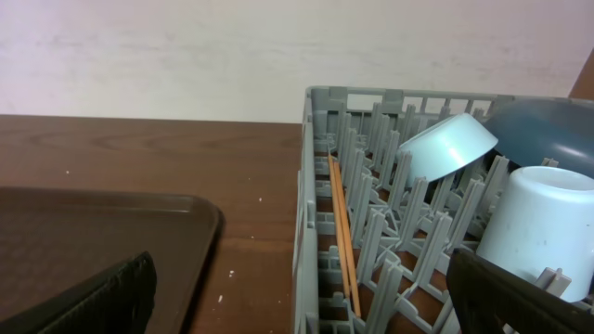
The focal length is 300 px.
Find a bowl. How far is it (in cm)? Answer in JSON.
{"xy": [457, 140], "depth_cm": 32.8}
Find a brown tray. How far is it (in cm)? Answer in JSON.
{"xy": [72, 231], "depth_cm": 33.3}
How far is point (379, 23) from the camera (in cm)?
51.4
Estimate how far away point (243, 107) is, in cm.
59.0
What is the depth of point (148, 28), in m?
0.522
